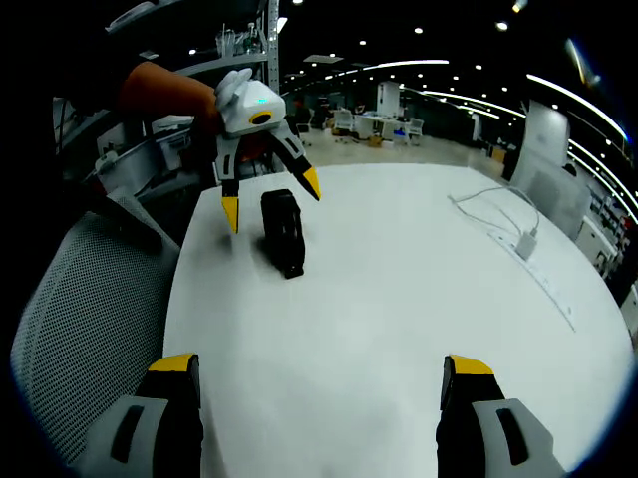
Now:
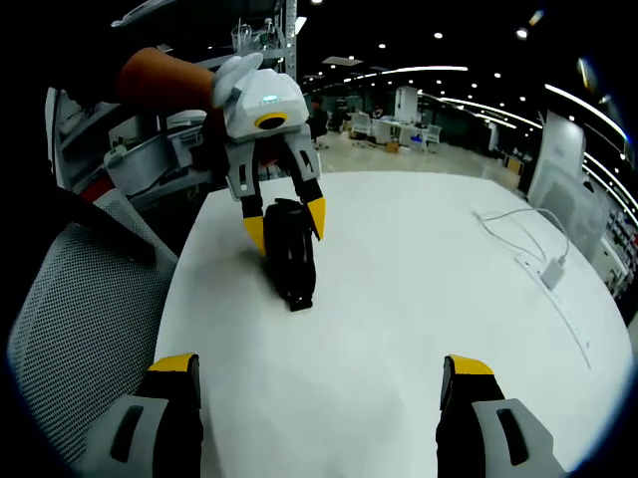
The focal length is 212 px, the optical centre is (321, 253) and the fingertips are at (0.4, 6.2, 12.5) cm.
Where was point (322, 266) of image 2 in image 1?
[311, 246]
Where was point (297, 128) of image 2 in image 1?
[279, 124]
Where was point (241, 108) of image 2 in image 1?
[241, 107]
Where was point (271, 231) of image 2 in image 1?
[266, 213]
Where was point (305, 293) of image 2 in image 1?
[297, 262]
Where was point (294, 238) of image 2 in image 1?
[286, 217]
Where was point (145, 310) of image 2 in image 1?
[151, 298]
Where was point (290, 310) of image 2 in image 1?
[285, 278]
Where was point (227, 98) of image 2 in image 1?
[228, 102]
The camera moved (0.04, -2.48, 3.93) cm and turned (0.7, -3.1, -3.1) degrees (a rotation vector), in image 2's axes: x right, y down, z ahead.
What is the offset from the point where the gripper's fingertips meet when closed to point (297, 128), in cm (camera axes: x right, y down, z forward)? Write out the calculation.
Same point in image 1: (279, 124)
Lens distortion: too large to triangulate
Depth by eye ≈ 19.2 cm
Right of the camera ≈ -2.5 cm
Down from the camera ≈ -13.1 cm
From the fingertips = (right, down, depth) - fingertips = (-2.5, -13.1, 19.2) - (0.4, 6.2, 12.5) = (-2.9, -19.3, 6.7) cm
If I closed now, would that point be between the fingertips? no
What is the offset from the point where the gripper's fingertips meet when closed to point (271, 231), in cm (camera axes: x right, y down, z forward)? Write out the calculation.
Same point in image 1: (266, 213)
Lens distortion: too large to triangulate
Depth by eye ≈ 20.7 cm
Right of the camera = (x - centre x) × depth / focal length = (271 - 321) × 20.7 / 212 = -4.9 cm
Down from the camera = (y - centre y) × depth / focal length = (231 - 253) × 20.7 / 212 = -2.1 cm
From the fingertips = (right, down, depth) - fingertips = (-4.9, -2.1, 20.7) - (0.4, 6.2, 12.5) = (-5.3, -8.3, 8.2) cm
If I closed now, would that point be between the fingertips? no
